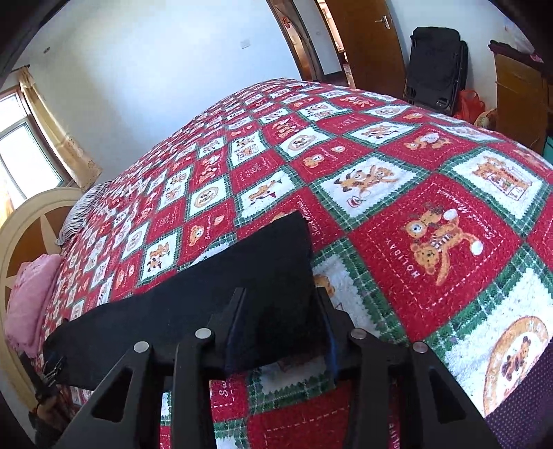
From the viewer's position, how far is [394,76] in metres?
1.468

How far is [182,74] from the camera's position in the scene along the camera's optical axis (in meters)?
1.531

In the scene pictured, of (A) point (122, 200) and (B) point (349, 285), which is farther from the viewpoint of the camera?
(A) point (122, 200)

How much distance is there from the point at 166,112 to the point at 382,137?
236.2 cm

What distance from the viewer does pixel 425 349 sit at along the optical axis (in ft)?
0.195

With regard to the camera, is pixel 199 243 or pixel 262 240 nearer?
pixel 262 240

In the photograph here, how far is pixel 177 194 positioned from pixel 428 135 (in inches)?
18.26

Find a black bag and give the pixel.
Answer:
[436,66]

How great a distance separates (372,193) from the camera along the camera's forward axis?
0.165m

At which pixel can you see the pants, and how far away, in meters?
(273, 263), 0.152 meters

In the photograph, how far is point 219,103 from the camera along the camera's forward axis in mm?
1187

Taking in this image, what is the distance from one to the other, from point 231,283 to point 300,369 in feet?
0.289

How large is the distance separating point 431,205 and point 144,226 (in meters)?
0.480

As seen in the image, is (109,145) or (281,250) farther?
(109,145)

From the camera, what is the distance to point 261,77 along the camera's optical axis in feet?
5.905

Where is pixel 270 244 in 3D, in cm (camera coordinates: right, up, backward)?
(-0.7, -0.5, -16.7)

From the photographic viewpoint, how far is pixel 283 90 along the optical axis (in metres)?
0.699

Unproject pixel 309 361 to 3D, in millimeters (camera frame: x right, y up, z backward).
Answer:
(16, -65, -98)

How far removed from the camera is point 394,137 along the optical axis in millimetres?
218
